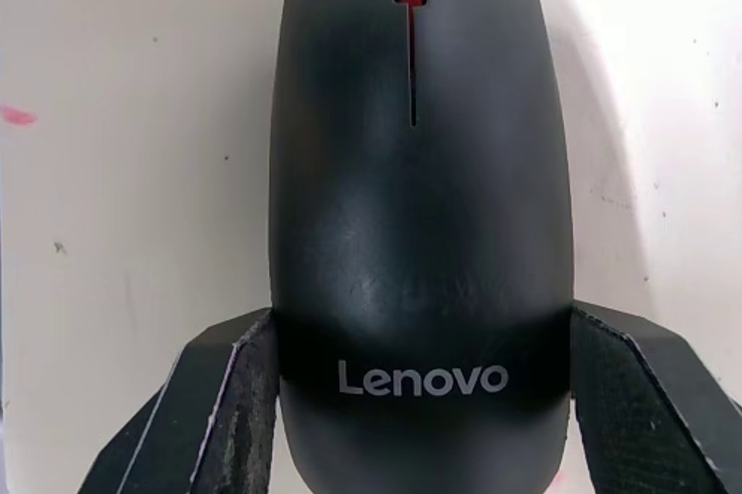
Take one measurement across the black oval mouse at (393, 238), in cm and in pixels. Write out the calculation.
Actual span ~ 5.1 cm
Edges: (271, 238), (570, 238)
Span in the image = 570 - 271 = 299 px
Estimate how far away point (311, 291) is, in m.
0.09
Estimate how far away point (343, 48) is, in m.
0.10
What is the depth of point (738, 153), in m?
0.13
